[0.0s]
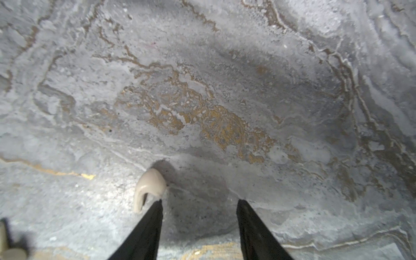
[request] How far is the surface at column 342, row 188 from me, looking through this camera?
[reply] 12.3 cm
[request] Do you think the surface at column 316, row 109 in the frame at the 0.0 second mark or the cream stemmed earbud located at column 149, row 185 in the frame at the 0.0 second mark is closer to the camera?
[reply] the cream stemmed earbud located at column 149, row 185 in the frame at the 0.0 second mark
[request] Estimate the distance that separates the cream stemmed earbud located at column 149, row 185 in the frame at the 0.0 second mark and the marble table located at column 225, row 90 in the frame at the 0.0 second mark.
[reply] 8.3 cm
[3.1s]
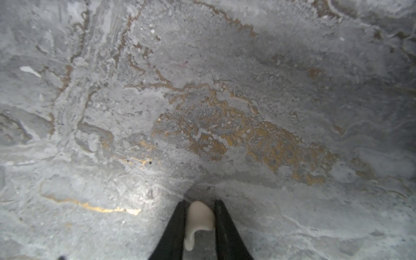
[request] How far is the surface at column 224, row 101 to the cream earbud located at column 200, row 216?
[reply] 7.0 cm
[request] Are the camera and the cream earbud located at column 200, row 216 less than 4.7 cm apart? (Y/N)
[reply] N
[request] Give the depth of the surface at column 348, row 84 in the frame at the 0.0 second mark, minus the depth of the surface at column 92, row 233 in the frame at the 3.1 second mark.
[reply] 2.4 cm
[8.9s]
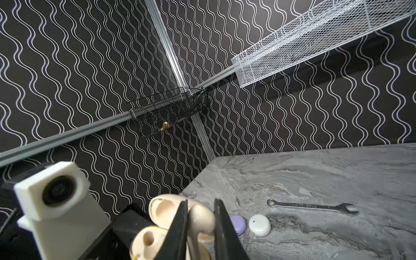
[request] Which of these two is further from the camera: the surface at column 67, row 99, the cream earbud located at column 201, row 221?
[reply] the surface at column 67, row 99
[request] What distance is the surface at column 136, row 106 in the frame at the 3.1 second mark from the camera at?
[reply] 9.7 cm
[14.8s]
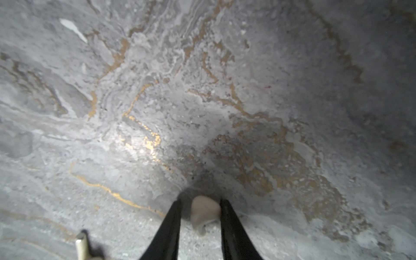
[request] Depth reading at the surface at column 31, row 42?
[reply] 7.5 cm
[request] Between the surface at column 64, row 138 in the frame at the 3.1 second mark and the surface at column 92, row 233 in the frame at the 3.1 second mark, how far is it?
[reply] 6.3 cm
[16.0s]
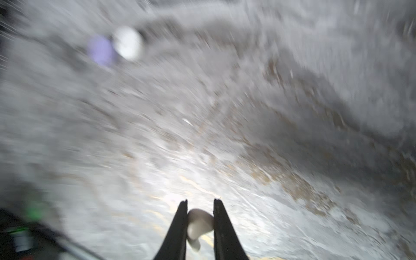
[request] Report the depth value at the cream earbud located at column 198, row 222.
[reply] 7.3 cm
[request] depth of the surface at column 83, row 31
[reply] 30.7 cm
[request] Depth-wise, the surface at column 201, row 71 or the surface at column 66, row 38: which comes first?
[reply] the surface at column 201, row 71
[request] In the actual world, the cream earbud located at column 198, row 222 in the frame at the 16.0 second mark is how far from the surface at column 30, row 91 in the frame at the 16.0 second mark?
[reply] 48.3 cm
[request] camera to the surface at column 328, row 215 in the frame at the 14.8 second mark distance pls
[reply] 9.7 cm
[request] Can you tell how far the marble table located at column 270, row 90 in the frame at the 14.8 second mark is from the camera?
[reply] 7.9 cm
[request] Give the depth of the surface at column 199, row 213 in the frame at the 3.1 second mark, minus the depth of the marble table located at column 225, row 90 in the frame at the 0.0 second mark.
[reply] -2.1 cm
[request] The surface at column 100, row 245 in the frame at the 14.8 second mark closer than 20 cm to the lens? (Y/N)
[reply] Y
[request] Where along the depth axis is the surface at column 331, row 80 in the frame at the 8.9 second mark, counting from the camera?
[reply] 48.5 cm
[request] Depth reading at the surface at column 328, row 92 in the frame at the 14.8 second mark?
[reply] 7.9 cm
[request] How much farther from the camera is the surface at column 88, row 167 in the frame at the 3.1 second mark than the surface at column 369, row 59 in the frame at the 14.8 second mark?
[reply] 2.3 cm
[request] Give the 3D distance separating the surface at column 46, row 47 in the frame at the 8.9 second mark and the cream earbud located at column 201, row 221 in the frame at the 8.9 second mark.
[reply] 68.6 cm
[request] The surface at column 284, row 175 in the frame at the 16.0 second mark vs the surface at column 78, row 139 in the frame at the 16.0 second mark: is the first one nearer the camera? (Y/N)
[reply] Y
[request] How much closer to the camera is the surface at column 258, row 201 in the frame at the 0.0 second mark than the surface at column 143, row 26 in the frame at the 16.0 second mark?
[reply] 15.4 cm
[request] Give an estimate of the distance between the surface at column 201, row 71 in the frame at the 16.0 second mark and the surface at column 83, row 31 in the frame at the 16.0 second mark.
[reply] 28.2 cm
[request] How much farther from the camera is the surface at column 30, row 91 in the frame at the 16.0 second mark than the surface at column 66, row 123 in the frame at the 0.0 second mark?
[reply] 23.2 cm
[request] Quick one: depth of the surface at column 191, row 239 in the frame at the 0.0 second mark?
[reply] 11.0 cm
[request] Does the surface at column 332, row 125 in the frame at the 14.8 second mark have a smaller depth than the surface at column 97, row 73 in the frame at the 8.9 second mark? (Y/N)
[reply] Y
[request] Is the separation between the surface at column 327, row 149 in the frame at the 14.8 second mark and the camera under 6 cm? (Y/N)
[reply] N
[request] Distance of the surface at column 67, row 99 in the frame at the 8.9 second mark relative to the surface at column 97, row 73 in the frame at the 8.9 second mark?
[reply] 13.7 cm
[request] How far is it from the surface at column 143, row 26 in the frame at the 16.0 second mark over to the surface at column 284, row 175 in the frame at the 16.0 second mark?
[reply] 32.8 cm
